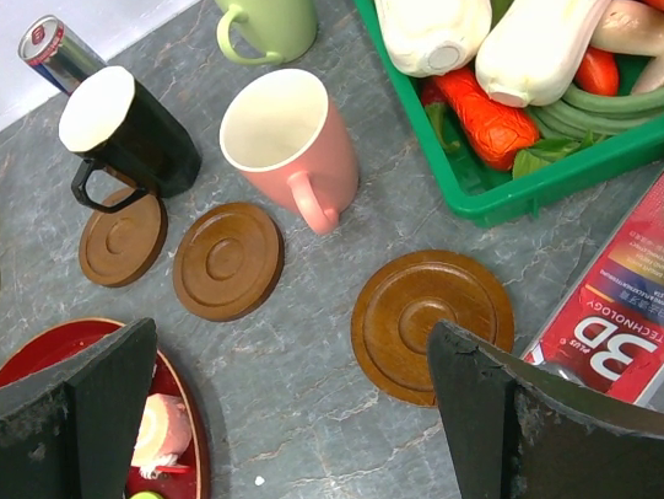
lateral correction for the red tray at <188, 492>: left
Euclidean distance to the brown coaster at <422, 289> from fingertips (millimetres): 211
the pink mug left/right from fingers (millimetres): 5 to the left
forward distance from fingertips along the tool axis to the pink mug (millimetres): 238
